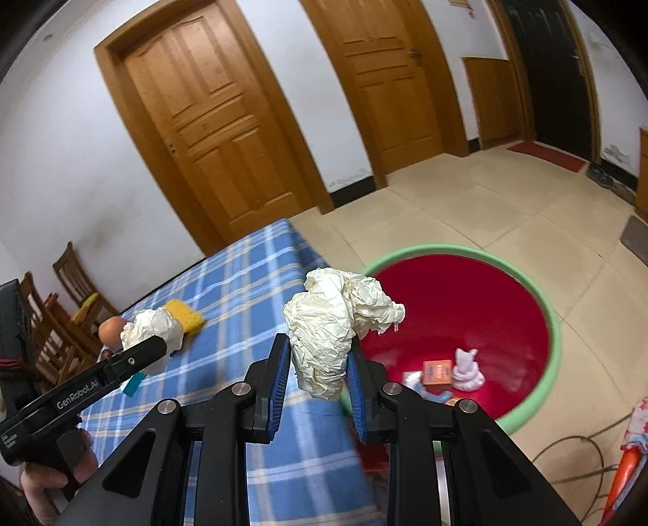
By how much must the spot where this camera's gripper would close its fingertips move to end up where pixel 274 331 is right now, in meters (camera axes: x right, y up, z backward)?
(-0.049, -0.023, -0.137)

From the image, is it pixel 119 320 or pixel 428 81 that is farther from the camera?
pixel 428 81

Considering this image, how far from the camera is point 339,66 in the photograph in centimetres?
116.4

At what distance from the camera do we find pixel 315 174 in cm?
155.3

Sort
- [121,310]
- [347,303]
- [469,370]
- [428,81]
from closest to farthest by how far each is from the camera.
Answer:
[347,303], [469,370], [428,81], [121,310]

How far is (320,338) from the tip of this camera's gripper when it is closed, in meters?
0.022

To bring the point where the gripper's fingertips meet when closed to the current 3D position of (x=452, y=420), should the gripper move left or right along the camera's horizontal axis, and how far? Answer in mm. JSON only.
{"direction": "right", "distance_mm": 41}

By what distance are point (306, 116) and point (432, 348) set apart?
1.480 m

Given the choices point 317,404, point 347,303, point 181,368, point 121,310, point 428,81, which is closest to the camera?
point 347,303

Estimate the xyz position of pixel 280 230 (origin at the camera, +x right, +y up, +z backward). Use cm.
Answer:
(-6.9, 8.4, -44.6)

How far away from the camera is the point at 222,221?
179.9 centimetres

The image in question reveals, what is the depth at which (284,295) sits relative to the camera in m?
0.305

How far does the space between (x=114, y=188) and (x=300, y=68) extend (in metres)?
1.430

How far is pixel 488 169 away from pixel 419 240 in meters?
1.010

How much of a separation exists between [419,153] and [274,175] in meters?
1.229

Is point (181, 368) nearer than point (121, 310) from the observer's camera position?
Yes

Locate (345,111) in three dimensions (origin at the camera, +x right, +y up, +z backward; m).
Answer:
(0.171, 1.063, -1.348)

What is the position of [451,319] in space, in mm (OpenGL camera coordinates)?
(200, -65, -336)

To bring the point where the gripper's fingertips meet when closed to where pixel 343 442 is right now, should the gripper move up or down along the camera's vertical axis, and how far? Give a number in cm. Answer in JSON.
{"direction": "down", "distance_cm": 8.6}

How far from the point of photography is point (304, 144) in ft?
4.670

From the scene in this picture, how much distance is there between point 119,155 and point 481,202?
7.396ft

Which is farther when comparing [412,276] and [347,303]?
[412,276]

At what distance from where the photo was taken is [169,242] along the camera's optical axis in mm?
1531

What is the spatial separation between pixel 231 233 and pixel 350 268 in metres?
1.117

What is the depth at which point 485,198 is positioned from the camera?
3.896ft

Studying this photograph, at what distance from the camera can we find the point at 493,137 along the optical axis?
64.17 inches

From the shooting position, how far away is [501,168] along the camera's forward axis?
136.9cm
